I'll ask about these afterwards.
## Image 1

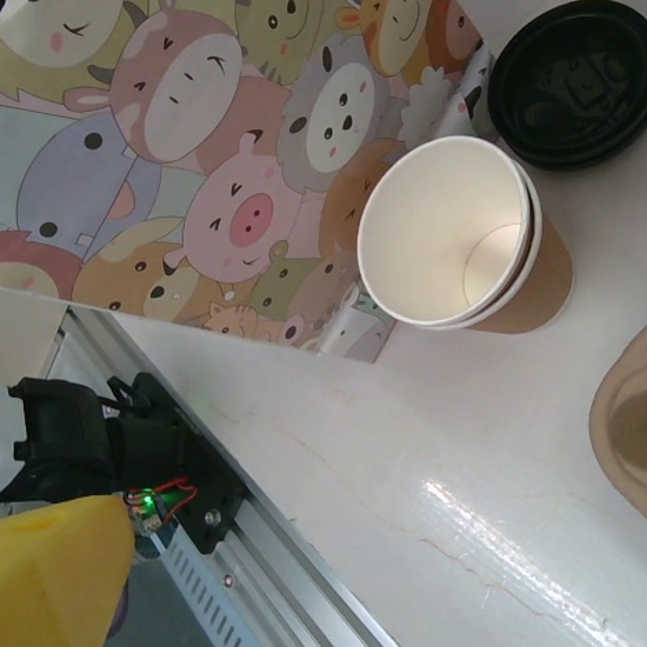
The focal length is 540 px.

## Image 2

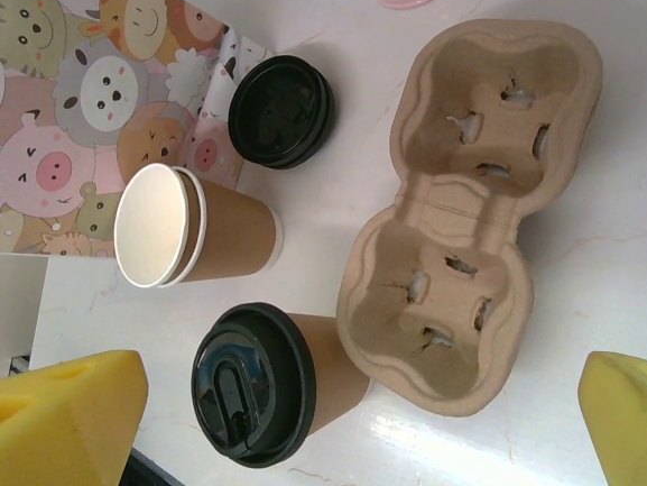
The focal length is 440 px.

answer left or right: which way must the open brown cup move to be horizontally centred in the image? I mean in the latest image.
Right

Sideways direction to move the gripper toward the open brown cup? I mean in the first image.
Right

